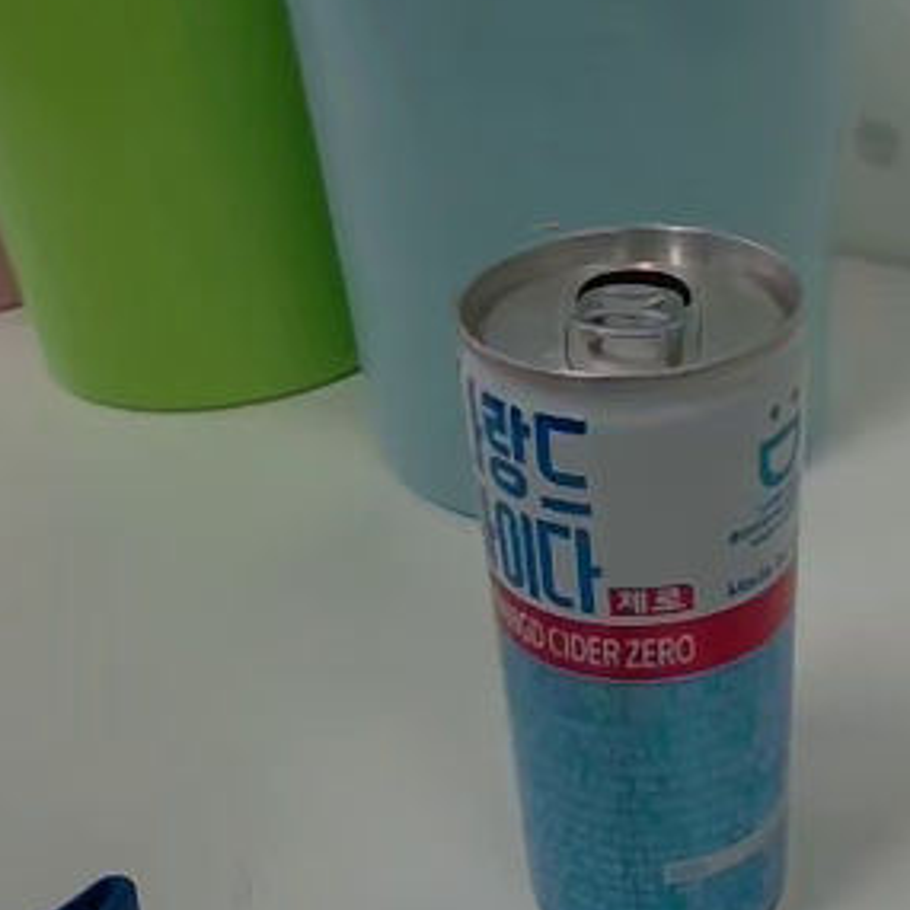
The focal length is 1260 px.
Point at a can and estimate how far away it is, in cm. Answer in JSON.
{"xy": [640, 448], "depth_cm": 17.1}
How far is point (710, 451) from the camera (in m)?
0.174
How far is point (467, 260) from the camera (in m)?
0.322
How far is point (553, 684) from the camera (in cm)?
20.1
